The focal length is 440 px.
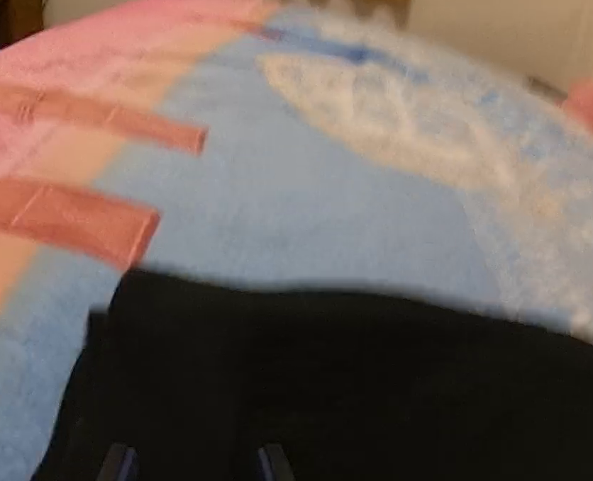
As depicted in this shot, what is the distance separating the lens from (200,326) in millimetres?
148

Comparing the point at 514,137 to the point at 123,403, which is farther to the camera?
the point at 514,137

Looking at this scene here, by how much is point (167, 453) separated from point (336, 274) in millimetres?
127

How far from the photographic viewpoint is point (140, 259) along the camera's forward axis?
190 millimetres

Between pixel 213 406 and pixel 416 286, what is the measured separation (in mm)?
137

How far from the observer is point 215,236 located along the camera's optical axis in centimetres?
21.6

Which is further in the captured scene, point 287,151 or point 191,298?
point 287,151

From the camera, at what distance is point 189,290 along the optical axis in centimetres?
16.0

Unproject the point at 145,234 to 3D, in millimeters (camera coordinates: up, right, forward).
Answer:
(5, -73, 204)

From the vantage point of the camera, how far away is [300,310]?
0.532 feet

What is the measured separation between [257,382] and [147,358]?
38 millimetres

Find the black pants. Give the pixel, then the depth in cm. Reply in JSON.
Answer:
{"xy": [384, 428], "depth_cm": 13.9}

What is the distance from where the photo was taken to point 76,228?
0.194m

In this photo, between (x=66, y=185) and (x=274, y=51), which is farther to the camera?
(x=274, y=51)

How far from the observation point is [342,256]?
0.756ft

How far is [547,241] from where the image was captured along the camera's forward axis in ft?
1.101

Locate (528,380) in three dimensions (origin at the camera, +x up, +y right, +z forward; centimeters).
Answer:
(-5.4, 10.9, 17.1)

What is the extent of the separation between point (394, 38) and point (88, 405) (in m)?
1.108
